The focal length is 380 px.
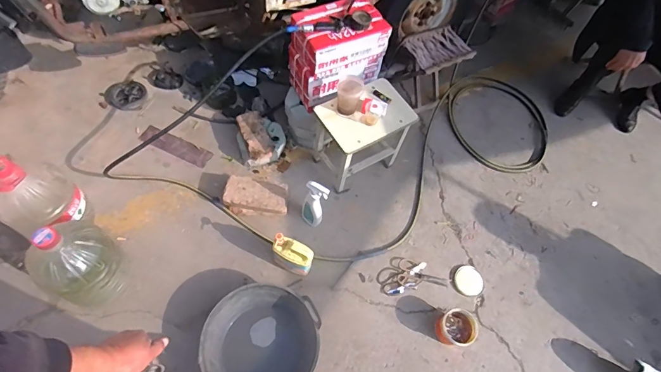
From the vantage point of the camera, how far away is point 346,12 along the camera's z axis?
53.19 inches

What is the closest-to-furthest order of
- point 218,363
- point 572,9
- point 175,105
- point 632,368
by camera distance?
point 218,363 < point 632,368 < point 175,105 < point 572,9

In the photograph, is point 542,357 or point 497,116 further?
point 497,116

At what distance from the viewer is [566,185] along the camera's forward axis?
172.4 centimetres

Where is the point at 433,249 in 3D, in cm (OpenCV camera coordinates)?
(41.9, 25.9, 156.1)

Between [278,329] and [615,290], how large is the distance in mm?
1353

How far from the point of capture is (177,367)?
126.1 cm

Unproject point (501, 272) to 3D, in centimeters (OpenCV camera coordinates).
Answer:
(68.8, 35.1, 154.5)

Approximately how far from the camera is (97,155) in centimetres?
157.1

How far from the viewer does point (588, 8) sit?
7.121 ft

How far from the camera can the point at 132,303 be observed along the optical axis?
134.3 cm

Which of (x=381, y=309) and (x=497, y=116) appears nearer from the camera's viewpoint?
(x=381, y=309)

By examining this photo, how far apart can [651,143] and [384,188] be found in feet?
4.290

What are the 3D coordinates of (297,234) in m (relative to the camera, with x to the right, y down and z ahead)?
(-0.132, 0.195, 1.546)

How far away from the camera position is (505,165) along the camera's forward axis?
69.50 inches

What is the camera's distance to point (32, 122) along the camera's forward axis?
5.220 ft

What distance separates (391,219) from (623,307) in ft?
3.230

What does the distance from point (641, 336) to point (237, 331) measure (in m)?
1.560

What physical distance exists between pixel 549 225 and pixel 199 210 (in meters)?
1.470

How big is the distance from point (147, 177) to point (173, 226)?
240 mm

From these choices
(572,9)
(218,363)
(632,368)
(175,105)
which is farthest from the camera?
(572,9)

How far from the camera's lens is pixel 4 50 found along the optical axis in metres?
1.453

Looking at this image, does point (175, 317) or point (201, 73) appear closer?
point (175, 317)
